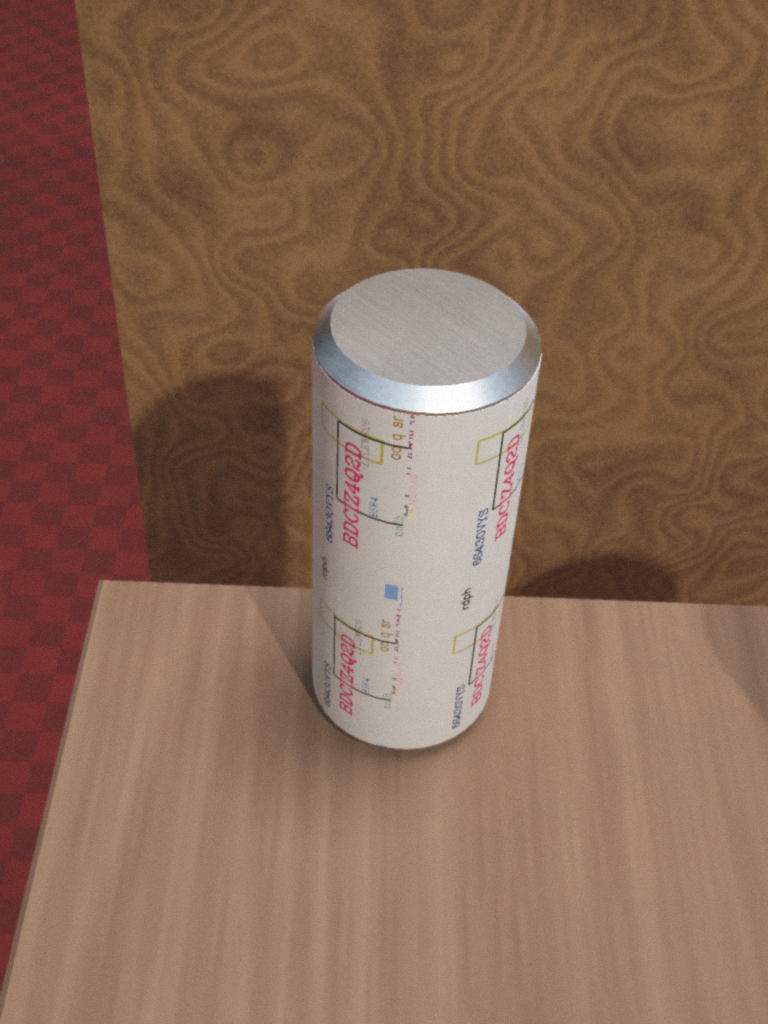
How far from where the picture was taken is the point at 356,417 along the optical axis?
287 mm

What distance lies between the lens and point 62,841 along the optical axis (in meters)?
0.347

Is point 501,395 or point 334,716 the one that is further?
point 334,716

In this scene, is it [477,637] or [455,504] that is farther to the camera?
[477,637]

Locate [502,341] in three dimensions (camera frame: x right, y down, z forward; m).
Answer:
(0.027, -0.039, 0.292)

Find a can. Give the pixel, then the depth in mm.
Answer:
(415, 498), 297 mm

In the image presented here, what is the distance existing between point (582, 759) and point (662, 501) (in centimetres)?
19.3

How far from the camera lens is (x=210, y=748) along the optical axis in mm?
371

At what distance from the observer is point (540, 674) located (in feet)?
1.294

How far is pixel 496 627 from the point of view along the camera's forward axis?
354 mm

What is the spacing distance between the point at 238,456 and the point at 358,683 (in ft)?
0.641

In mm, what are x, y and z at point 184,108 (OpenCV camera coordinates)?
(-65, -131, 419)

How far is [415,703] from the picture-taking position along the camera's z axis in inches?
13.87

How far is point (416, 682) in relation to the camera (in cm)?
34.6

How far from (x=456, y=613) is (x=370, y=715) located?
48 millimetres

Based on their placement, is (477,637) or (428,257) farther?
(428,257)

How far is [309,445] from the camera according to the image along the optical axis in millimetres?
522

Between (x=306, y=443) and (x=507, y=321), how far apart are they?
23.2 centimetres
